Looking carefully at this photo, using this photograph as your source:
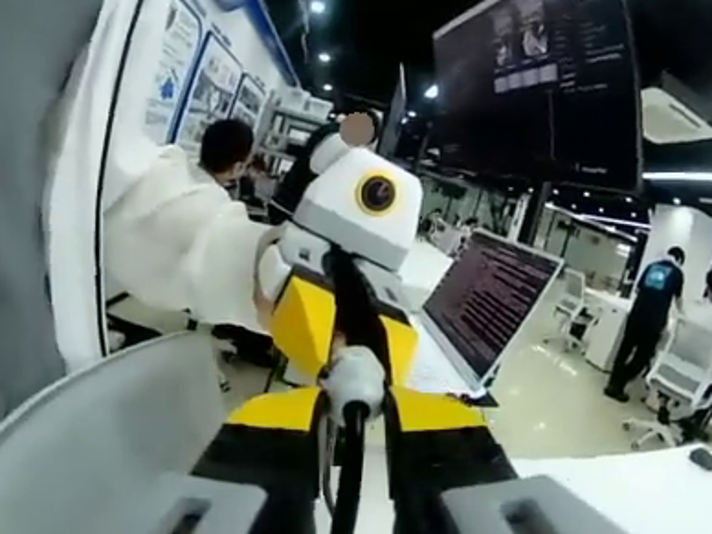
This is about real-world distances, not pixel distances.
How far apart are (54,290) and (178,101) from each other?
91.26 inches

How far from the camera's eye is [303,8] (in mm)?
3064

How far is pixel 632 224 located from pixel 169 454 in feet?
20.033

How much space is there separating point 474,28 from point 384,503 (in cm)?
84.9

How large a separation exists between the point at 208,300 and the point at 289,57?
4.121m

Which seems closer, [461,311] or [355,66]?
[461,311]

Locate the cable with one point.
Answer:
(338, 529)

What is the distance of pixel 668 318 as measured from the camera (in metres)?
2.498

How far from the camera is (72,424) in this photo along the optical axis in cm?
20.7

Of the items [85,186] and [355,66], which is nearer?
[85,186]

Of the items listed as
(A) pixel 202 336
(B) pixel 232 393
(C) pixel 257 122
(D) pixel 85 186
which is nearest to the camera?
(D) pixel 85 186

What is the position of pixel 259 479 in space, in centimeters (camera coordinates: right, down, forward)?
(-1.9, 4.3, 6.7)

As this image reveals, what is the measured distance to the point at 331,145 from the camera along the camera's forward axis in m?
0.261

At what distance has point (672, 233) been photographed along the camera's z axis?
169.71 inches

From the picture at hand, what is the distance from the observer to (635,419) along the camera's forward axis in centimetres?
236.8

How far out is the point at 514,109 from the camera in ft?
1.899

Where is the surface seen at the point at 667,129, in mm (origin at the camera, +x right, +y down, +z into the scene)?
(2674, -1076, 2362)

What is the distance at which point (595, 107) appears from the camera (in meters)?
0.404
